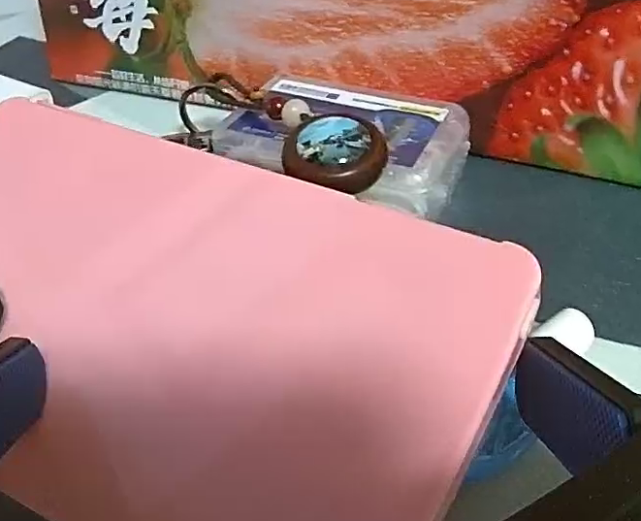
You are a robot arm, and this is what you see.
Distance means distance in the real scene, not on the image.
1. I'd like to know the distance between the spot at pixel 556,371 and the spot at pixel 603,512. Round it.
5 centimeters
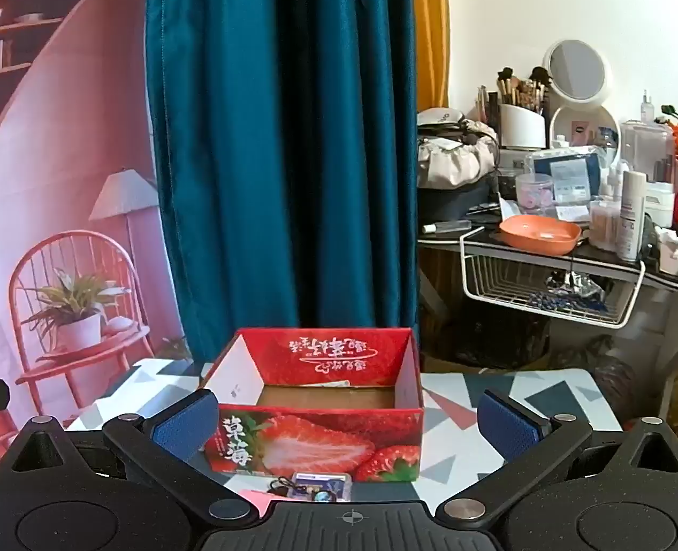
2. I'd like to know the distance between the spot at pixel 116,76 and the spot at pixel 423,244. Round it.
95 centimeters
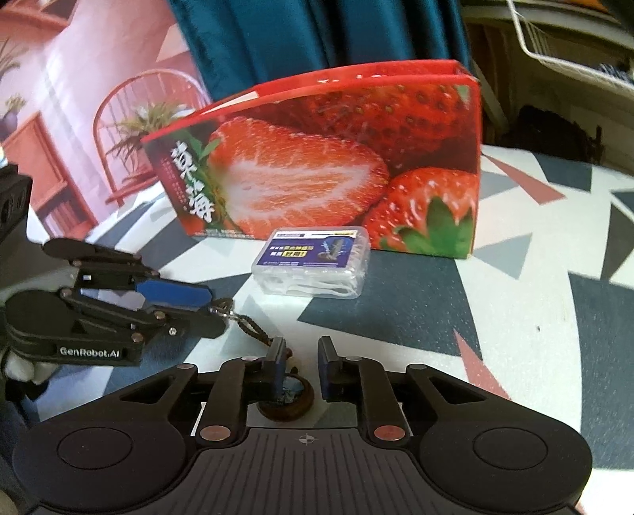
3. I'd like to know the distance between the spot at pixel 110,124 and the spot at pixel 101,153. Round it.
10 centimeters
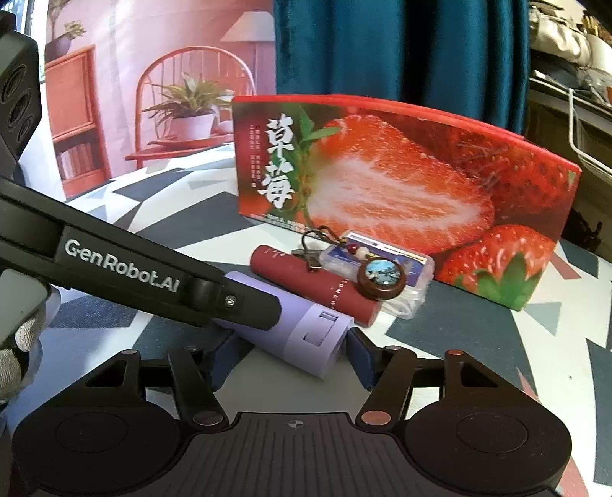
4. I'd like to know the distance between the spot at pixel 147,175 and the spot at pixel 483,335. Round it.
54 centimeters
